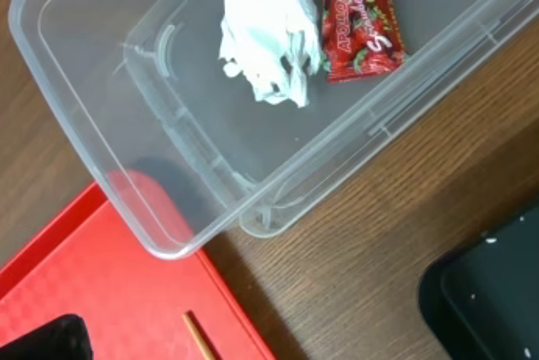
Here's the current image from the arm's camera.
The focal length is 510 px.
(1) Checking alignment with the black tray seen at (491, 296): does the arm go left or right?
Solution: Right.
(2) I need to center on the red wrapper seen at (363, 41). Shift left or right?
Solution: Right.
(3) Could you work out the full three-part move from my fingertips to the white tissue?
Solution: Left 42 millimeters; up 17 millimeters; forward 254 millimeters.
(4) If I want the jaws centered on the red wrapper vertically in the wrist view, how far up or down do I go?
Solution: Up 5 millimeters.
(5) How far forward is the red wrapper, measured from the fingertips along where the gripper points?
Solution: 240 millimeters.
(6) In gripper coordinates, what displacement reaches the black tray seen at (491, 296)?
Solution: Right 95 millimeters; down 133 millimeters; forward 171 millimeters.
